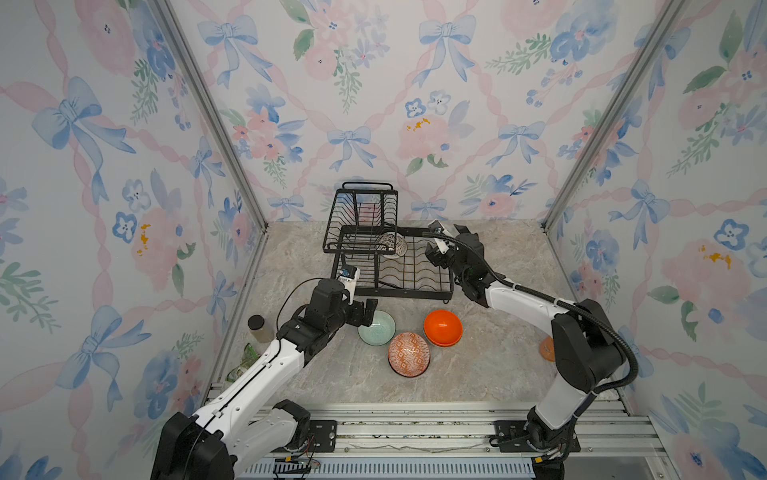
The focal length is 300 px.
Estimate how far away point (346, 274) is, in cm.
70.4
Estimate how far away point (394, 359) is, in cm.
84.5
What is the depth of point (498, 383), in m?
0.843
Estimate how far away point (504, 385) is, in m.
0.838
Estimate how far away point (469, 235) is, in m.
0.723
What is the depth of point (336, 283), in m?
0.638
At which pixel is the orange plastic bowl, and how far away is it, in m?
(443, 329), 0.895 m
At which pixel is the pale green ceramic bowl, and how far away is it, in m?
(382, 331), 0.923 m
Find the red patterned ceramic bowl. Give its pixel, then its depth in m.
(408, 353), 0.867 m
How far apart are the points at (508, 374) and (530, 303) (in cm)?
39.6
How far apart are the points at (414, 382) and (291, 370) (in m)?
0.427
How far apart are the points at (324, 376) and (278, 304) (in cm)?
29.9
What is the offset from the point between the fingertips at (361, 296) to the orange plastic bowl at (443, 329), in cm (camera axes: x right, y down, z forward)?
23.9, 10.7, 7.2
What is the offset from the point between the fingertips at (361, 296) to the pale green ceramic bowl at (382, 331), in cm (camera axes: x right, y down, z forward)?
5.5, 12.0, 10.1
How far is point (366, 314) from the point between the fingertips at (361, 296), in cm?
9.6
